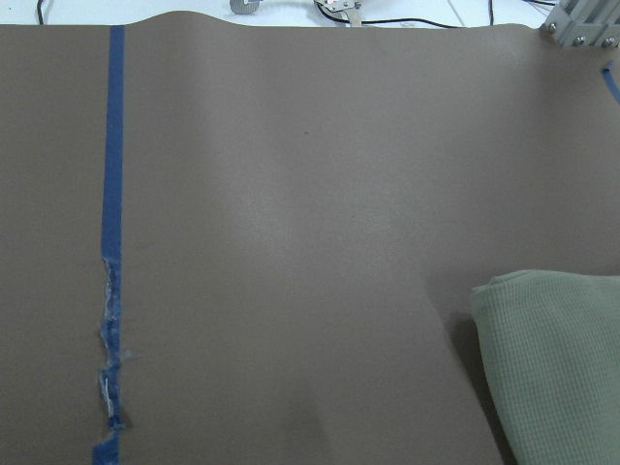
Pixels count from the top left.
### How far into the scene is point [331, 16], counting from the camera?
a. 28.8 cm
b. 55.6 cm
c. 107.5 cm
b.

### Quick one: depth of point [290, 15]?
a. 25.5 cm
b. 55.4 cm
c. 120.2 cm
b.

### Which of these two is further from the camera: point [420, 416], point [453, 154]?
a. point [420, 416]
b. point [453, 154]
b.

